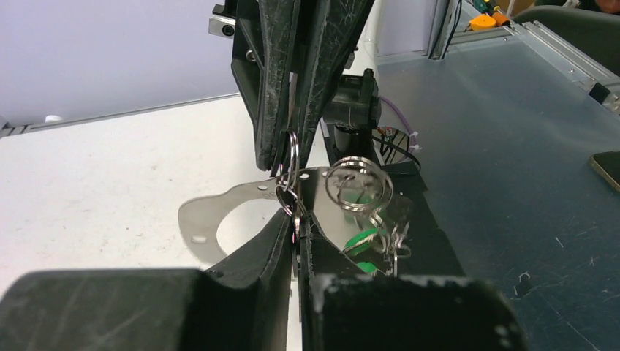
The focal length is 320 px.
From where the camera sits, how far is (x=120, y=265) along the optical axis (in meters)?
0.458

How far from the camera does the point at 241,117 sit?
0.657 metres

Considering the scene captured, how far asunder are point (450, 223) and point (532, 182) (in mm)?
156

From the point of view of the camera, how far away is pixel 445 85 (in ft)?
2.149

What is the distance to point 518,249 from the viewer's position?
1.348 feet

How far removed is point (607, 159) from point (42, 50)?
1.053 m

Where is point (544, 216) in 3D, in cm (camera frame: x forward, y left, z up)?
(43.7, -33.0, -5.2)

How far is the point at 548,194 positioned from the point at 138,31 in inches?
31.46

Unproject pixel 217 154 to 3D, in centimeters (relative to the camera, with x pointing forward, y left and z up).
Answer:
(59.1, 16.9, 4.7)

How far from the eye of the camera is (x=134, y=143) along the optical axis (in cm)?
63.8

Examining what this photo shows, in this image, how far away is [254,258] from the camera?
86 millimetres

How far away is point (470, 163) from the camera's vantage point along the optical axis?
1.682 feet

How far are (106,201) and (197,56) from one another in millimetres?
365

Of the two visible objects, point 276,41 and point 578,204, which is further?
point 578,204

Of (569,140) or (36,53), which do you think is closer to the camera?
(569,140)

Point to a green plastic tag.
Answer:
(360, 238)

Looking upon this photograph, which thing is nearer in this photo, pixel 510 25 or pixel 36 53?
pixel 36 53

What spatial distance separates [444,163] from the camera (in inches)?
20.38
